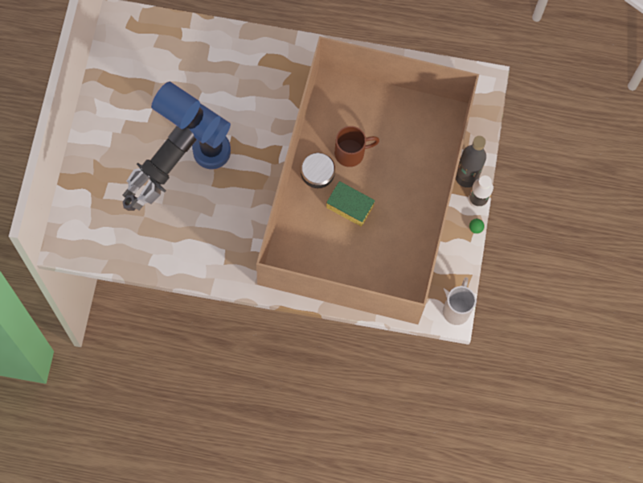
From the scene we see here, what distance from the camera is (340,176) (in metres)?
3.436

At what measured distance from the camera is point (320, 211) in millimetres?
3406

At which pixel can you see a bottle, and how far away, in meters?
(481, 192), 3.331 meters

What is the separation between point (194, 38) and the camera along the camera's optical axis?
3.544 m

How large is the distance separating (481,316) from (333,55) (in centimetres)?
109.9

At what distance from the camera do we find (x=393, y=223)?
11.162ft

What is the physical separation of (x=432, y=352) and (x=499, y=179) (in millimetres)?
597

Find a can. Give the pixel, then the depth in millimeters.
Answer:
[317,170], 3402 millimeters

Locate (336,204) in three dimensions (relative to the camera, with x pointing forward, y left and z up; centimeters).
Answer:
(337.3, -3.6, 9.1)

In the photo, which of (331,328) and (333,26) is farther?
(333,26)

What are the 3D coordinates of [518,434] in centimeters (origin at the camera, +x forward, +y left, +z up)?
(406.4, -57.7, -56.6)

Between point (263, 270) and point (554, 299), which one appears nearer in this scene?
point (263, 270)

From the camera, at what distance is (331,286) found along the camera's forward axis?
3.200 metres

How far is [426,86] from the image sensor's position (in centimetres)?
347.6

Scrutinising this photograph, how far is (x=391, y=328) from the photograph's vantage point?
3.333m

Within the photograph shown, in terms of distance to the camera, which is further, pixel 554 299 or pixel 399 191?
pixel 554 299

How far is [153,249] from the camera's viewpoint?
11.048 ft

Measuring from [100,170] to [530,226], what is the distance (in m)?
1.464

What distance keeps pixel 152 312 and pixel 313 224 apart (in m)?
0.931
